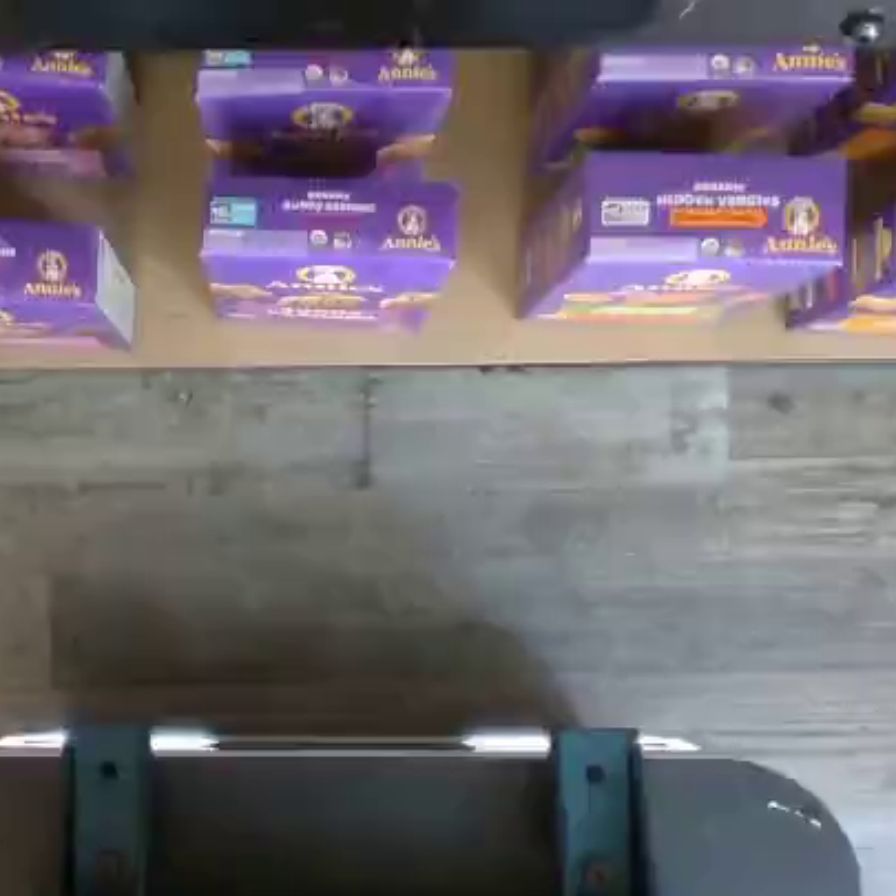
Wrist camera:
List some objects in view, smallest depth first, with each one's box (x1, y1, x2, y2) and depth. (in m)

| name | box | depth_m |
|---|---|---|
| purple snack box | [522, 153, 847, 321] | 0.719 |
| purple snack box | [201, 177, 458, 330] | 0.730 |
| purple snack box | [197, 49, 454, 177] | 0.759 |
| purple snack box | [531, 44, 854, 168] | 0.767 |

